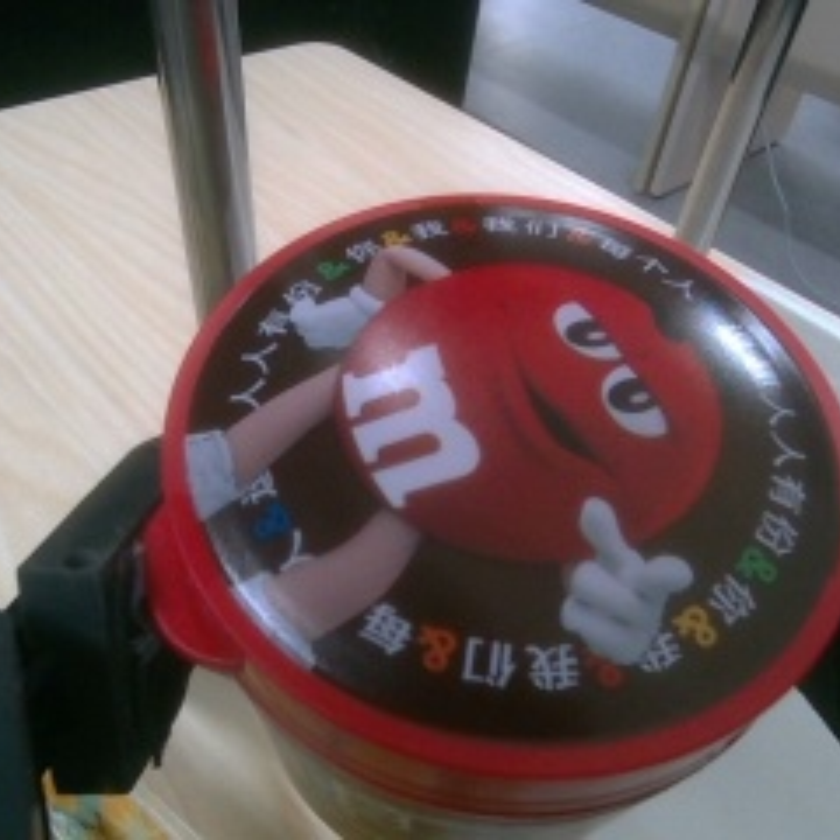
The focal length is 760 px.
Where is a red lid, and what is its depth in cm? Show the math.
Position in the image: (505, 533)
Endpoints: (234, 291), (768, 705)
Span in pixels = √((768 - 234)² + (705 - 291)²) = 676 px
True span ≈ 6.4 cm
Depth = focal length · true span / span in pixels = 760 · 6.4 / 676 = 7.2 cm
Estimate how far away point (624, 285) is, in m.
0.086
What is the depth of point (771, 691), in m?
0.062
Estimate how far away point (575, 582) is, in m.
0.066
